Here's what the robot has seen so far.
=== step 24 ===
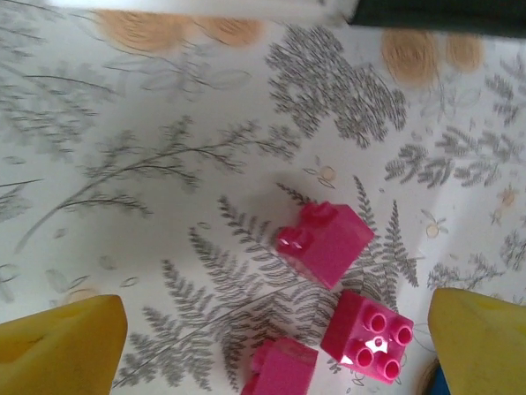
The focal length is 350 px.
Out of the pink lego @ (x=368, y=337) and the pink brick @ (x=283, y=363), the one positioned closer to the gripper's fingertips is the pink brick.
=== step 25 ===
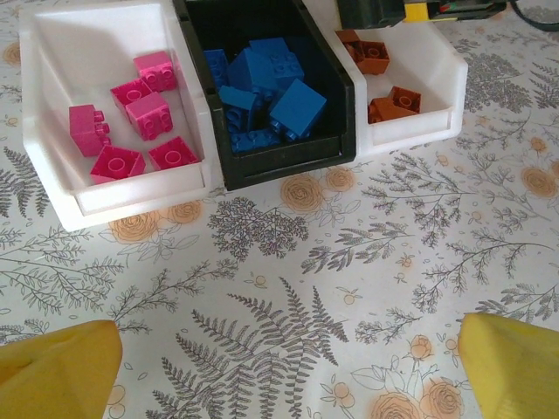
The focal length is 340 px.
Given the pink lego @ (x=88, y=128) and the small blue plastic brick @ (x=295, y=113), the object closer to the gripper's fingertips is the small blue plastic brick.
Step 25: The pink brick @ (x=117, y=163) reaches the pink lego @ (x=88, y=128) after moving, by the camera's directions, 23 mm to the left, 29 mm up and 3 mm back.
